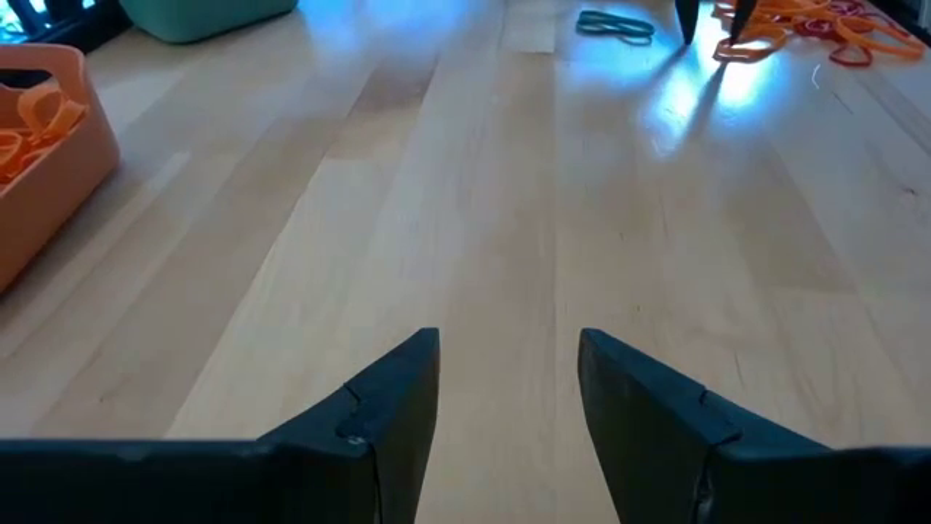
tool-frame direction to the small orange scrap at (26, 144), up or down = up
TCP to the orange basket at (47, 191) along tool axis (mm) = 118
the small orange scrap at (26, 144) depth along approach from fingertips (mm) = 138
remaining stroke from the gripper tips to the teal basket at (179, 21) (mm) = 314
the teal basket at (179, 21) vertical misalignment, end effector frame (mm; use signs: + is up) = 112
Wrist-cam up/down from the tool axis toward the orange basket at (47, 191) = up
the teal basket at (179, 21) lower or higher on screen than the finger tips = higher
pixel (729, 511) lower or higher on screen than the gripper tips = lower
